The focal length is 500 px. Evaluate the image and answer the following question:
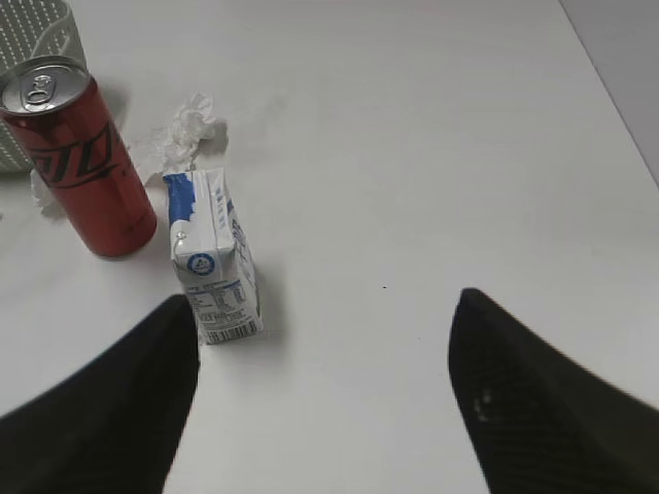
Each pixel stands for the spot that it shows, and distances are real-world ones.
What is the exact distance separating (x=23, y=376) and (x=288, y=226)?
20.1 cm

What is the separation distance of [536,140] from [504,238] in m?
0.120

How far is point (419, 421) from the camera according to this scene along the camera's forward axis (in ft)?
0.979

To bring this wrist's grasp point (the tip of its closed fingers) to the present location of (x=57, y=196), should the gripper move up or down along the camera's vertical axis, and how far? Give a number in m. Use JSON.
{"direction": "up", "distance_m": 0.046}

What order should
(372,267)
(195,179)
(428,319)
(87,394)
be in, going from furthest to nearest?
(372,267) → (428,319) → (195,179) → (87,394)

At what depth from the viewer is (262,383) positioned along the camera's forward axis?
31.5 cm

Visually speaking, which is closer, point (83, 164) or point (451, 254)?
point (83, 164)

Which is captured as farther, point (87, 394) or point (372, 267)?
point (372, 267)

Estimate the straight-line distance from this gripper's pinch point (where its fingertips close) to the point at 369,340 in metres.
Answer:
0.218

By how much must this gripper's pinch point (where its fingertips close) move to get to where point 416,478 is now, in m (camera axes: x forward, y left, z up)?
(0.158, -0.048, -0.112)

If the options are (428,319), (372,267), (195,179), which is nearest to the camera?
(195,179)

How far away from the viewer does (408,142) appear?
45.3 centimetres

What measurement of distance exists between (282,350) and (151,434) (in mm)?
240

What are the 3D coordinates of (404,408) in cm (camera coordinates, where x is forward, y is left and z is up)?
(30.3, -4.3, -10.8)

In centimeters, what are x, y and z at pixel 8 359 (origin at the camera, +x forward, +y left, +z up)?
(32.9, 20.9, -8.5)

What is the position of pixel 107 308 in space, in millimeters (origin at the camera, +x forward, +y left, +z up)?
(352, 155, -55)

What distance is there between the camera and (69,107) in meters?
0.280

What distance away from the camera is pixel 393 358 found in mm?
323

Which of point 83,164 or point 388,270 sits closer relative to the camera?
point 83,164

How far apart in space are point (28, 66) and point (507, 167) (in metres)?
0.353

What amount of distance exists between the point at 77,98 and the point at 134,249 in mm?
128

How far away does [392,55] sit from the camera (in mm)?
538

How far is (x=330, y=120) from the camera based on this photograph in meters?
0.474

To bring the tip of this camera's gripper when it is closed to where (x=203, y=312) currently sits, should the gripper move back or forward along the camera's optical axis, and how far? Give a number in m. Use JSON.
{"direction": "forward", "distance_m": 0.173}

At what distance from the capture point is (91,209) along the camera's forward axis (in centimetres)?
33.3

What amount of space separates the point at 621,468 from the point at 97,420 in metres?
0.067

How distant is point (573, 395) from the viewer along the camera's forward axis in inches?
3.01
